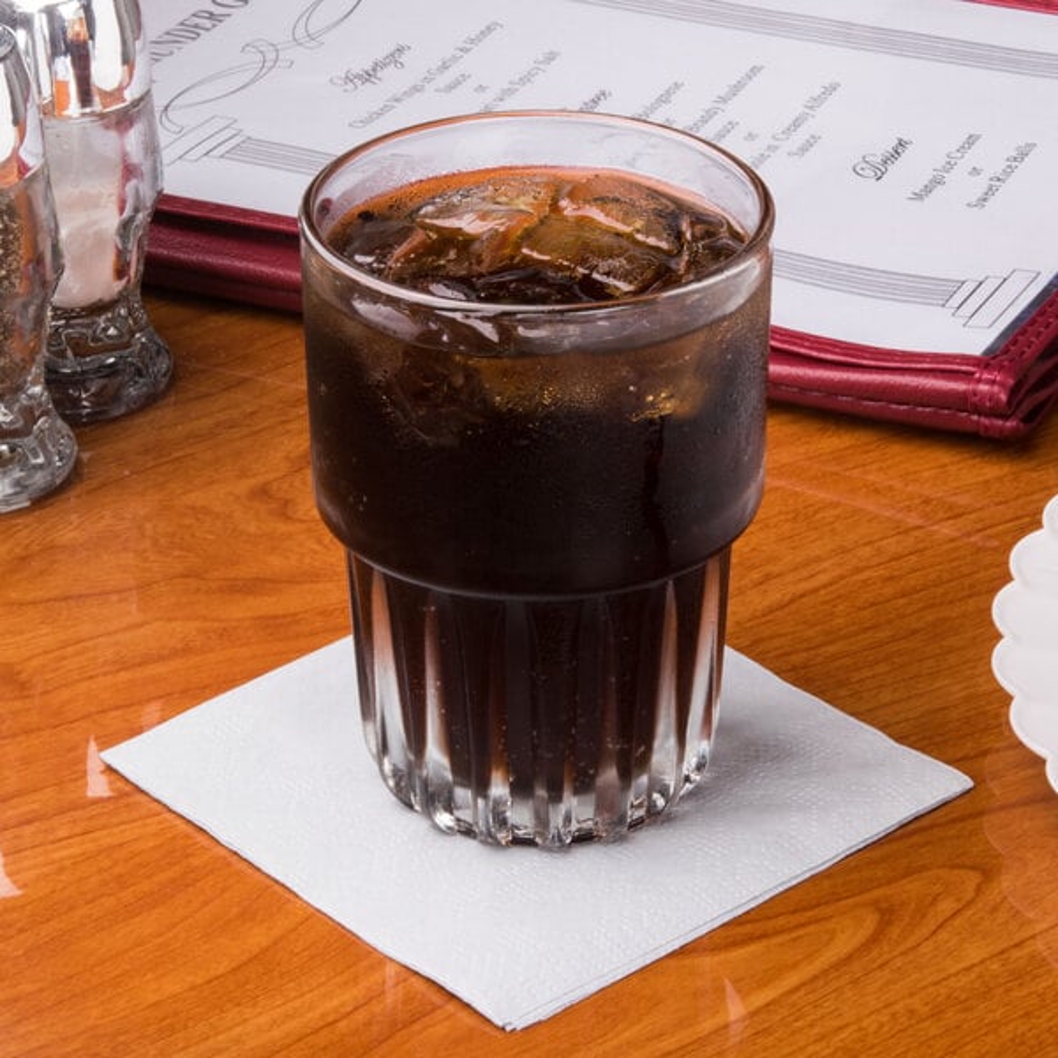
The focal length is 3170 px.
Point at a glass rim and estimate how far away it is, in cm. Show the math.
Location: (535, 307)
Edge pixels: (298, 223), (774, 212)
Span in the image = sqrt((774 - 298)**2 + (223 - 212)**2) = 476 px
Physical span ~ 8.4 cm
Distance from the camera = focal length * physical span / span in the image = 3170 * 8.4 / 476 = 55.9 cm
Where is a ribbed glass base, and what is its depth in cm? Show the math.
Location: (540, 700)
Edge pixels: (360, 700), (716, 697)
Span in the image = sqrt((716 - 360)**2 + (700 - 697)**2) = 356 px
Physical span ~ 6.7 cm
Distance from the camera = focal length * physical span / span in the image = 3170 * 6.7 / 356 = 59.7 cm
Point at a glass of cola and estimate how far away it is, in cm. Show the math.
Location: (538, 455)
Edge pixels: (528, 111), (538, 841)
Span in the image = sqrt((538 - 528)**2 + (841 - 111)**2) = 730 px
Physical span ~ 13.3 cm
Distance from the camera = focal length * physical span / span in the image = 3170 * 13.3 / 730 = 57.8 cm
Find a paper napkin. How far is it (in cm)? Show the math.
Location: (526, 900)
Edge pixels: (110, 759), (956, 794)
Span in the image = sqrt((956 - 110)**2 + (794 - 759)**2) = 847 px
Physical span ~ 16.2 cm
Distance from the camera = focal length * physical span / span in the image = 3170 * 16.2 / 847 = 60.6 cm
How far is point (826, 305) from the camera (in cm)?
76.6
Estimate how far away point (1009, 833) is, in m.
0.606
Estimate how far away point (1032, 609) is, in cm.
63.8
